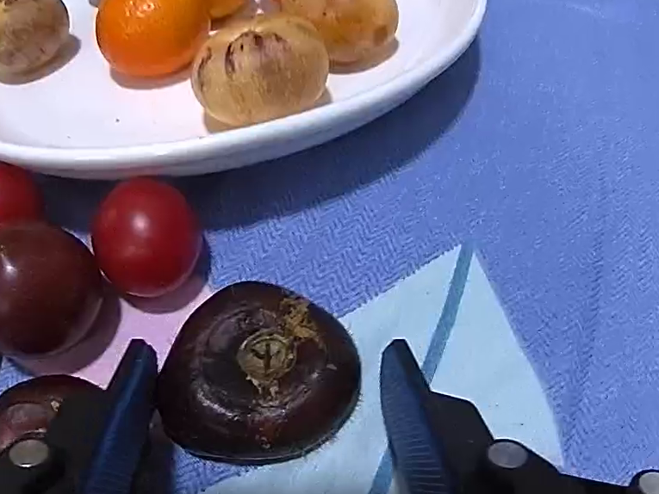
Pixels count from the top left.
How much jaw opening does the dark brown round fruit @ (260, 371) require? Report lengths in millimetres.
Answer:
roughly 43 mm
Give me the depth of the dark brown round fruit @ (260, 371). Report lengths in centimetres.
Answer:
roughly 11.3 cm
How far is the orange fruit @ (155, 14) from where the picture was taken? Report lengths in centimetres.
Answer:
roughly 18.2 cm
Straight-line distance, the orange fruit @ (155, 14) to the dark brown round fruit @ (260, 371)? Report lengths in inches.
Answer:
roughly 5.3 in
